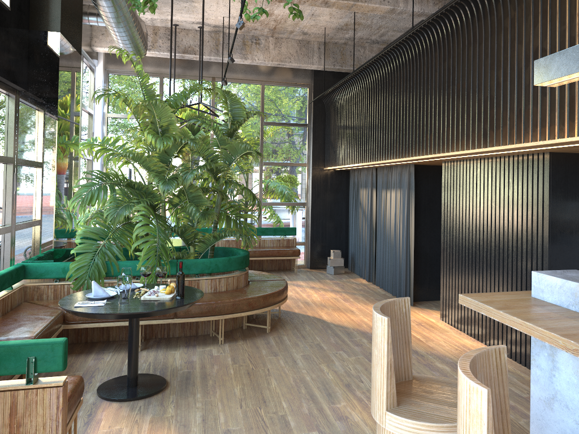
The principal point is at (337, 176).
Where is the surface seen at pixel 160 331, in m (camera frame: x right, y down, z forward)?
(-1.92, 1.69, 5.47)

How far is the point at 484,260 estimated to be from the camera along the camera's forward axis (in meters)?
5.47

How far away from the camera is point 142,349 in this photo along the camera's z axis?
5082 mm

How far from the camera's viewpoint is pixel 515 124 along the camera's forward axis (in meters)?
4.14

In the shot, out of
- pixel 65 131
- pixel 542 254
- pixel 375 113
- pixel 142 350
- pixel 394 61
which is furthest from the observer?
pixel 375 113

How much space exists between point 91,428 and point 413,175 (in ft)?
16.4

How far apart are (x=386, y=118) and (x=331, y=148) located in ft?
9.60

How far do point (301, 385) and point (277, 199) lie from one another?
6.20 metres

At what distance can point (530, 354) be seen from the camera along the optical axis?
4694 mm

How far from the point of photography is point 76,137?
6.15 metres

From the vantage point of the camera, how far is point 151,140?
601cm

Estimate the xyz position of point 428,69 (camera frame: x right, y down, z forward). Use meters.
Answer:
(1.05, -1.24, 5.80)

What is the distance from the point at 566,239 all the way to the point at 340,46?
6.35 metres

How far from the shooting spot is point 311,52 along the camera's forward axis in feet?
31.3

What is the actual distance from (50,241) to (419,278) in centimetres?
482

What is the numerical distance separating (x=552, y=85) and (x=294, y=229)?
7.60m

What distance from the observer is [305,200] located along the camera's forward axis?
10.4 m

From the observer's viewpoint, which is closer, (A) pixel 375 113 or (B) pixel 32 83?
(B) pixel 32 83

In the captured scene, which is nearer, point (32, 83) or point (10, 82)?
point (10, 82)

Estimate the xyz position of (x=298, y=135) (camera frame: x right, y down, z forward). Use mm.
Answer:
(-797, -846, 10357)

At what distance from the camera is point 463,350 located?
17.1 feet

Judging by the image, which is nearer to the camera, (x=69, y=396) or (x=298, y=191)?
(x=69, y=396)

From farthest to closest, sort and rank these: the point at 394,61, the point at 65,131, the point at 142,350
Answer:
the point at 394,61 > the point at 65,131 > the point at 142,350
